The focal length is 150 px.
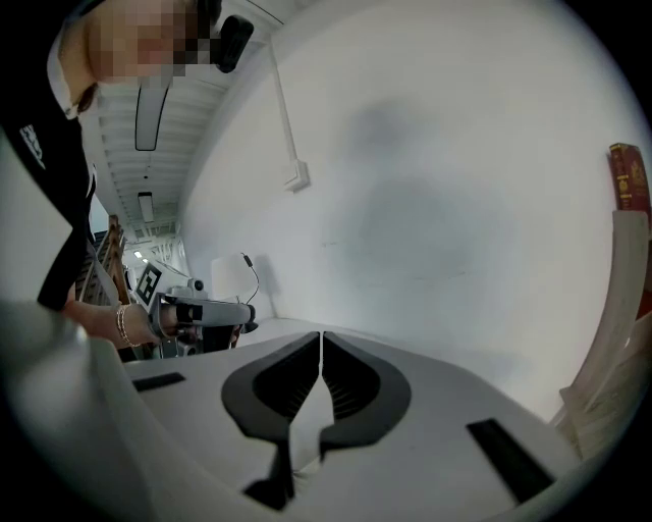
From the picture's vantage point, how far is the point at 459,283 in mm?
312

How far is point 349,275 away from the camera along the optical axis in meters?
0.492

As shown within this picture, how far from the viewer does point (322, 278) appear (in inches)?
21.98

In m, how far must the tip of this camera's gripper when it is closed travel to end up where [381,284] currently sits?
0.374

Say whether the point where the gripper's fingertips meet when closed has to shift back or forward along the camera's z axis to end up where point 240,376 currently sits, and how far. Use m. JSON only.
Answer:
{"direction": "back", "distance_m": 0.053}

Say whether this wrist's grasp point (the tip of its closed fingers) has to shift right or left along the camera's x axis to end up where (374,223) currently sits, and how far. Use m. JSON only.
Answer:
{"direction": "right", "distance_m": 0.146}

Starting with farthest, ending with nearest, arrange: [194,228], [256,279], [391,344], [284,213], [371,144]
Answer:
1. [194,228]
2. [256,279]
3. [284,213]
4. [391,344]
5. [371,144]

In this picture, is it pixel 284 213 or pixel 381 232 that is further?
pixel 284 213

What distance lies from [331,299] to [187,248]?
283.2 cm

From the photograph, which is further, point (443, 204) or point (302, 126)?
point (302, 126)

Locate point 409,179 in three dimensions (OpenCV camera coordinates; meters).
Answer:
(0.214, -0.199, 0.338)

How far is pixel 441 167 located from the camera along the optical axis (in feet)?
0.940

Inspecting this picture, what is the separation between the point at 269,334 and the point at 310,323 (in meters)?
0.187

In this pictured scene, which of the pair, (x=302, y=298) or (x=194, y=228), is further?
(x=194, y=228)

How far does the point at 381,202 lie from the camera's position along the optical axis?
39.1 centimetres

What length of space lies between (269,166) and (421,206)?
2.047ft

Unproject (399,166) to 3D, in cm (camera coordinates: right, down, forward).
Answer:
(19.5, -23.8, 34.2)

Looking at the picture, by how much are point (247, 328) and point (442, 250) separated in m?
0.820

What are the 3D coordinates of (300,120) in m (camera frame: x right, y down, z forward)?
(-0.096, -0.531, 0.473)

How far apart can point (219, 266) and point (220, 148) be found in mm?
981

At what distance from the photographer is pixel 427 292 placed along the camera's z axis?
36.3 cm

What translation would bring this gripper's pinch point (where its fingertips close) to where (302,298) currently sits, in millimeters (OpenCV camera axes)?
(-90, 118, 535)

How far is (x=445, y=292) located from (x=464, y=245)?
128 mm

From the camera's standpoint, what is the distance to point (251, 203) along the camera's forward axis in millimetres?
733

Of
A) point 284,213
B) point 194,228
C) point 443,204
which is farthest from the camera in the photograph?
point 194,228

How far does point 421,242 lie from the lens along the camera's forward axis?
13.90 inches

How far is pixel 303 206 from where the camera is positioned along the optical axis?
0.546m
